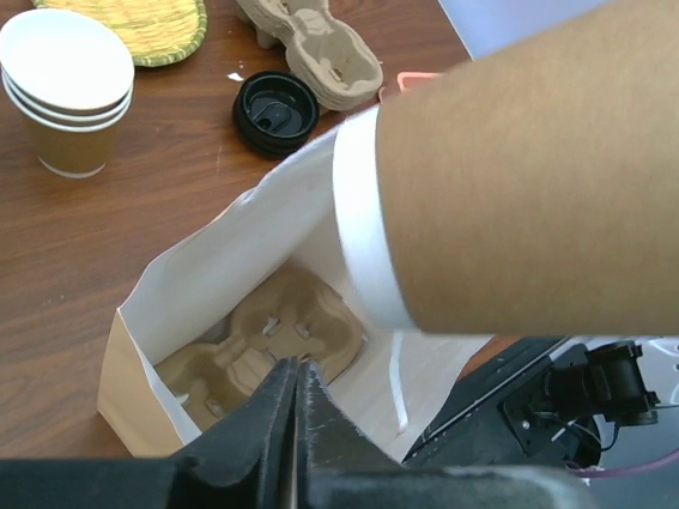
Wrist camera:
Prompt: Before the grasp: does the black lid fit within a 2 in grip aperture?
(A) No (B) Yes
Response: A

